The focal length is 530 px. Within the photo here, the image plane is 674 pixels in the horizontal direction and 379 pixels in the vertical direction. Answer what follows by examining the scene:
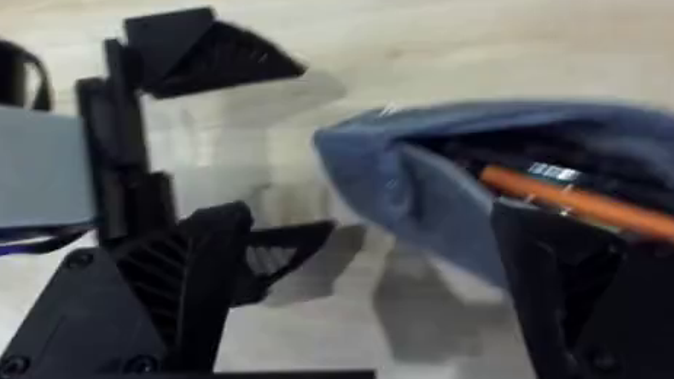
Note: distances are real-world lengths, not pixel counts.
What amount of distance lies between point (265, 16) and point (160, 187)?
193 mm

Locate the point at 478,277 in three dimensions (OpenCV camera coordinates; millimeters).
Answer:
(86, 54, 322)

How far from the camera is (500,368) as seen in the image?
1.024ft

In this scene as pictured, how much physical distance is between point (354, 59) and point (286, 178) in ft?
0.34

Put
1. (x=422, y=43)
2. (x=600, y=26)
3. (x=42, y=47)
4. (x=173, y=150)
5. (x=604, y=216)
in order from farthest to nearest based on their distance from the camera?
(x=42, y=47) > (x=173, y=150) > (x=422, y=43) > (x=600, y=26) > (x=604, y=216)

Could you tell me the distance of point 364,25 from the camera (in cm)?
39.9

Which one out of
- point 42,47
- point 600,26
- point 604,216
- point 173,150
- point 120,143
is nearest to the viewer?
point 604,216

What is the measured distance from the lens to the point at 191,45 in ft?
1.02

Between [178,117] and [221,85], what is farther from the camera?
[178,117]

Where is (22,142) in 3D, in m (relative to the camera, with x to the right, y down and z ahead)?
(-0.148, -0.022, 0.259)

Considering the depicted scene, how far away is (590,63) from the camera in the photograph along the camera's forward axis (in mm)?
322

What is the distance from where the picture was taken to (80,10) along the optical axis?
0.55 m

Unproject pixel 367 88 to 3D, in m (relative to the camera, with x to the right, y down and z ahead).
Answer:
(0.023, -0.074, 0.388)

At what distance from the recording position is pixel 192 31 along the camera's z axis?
312mm

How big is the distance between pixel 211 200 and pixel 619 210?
11.56 inches

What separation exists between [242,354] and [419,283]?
0.14 meters

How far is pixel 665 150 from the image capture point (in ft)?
0.81

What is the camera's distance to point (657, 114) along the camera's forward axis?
0.23 m

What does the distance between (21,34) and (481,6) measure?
0.49 m

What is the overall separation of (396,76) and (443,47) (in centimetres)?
3.8

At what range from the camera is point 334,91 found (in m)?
0.40

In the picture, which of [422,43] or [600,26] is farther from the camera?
[422,43]

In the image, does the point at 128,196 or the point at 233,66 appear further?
the point at 233,66
